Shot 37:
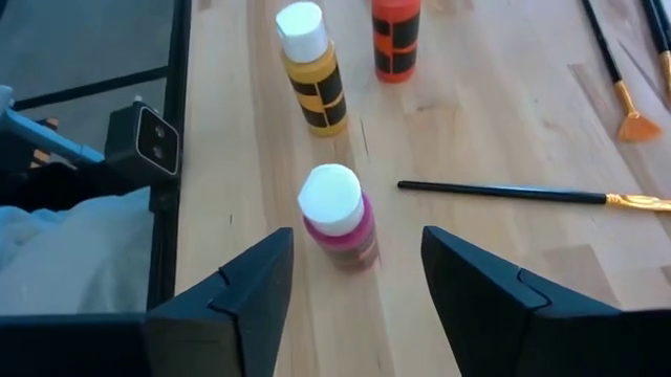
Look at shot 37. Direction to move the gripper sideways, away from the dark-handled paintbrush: left.
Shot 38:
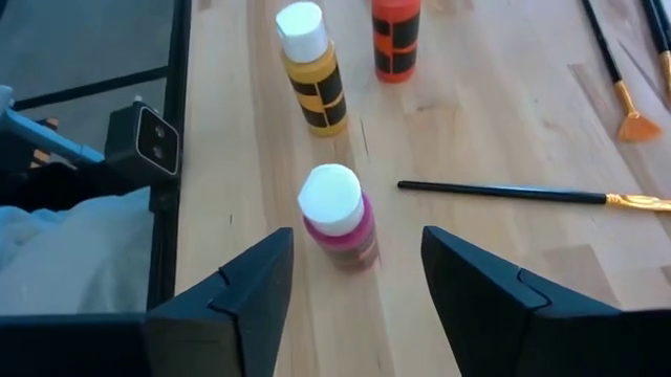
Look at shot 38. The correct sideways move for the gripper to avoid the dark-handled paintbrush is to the left.
